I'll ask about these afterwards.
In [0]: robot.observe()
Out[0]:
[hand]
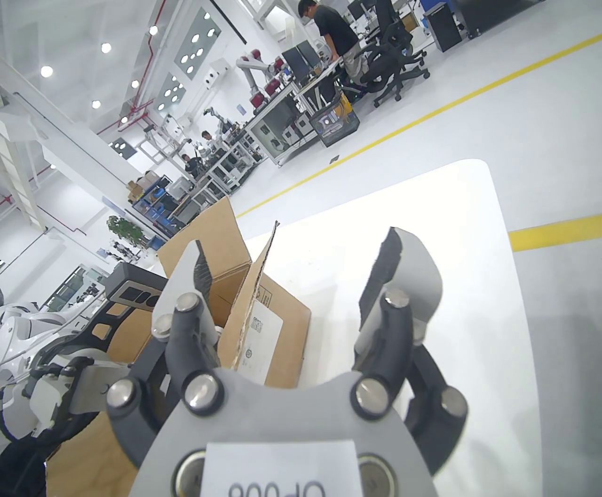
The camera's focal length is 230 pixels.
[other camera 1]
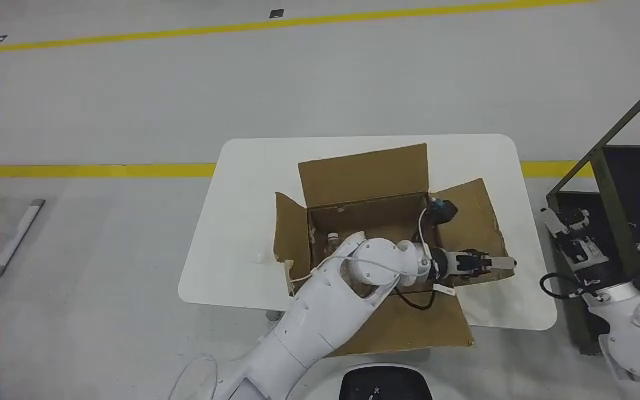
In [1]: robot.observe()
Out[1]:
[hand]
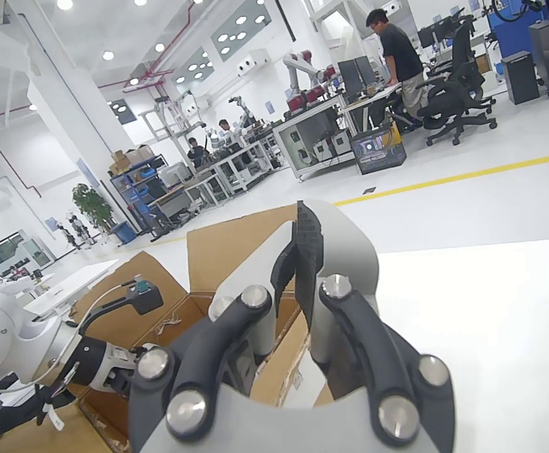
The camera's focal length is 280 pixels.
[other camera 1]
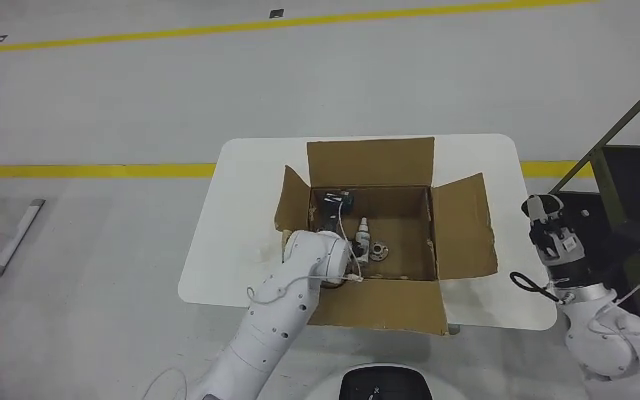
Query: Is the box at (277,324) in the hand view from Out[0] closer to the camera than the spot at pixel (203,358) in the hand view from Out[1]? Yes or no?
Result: No.
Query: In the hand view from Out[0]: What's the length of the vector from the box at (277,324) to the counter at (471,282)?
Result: 0.9 ft.
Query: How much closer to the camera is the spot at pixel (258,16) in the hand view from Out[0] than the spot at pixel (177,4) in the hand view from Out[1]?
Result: 2.3 ft.
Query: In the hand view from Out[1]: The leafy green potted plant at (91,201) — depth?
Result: 16.2 ft.
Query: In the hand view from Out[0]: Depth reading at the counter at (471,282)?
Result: 0.9 ft.
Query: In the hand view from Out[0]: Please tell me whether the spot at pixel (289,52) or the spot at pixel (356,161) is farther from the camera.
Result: The spot at pixel (289,52).
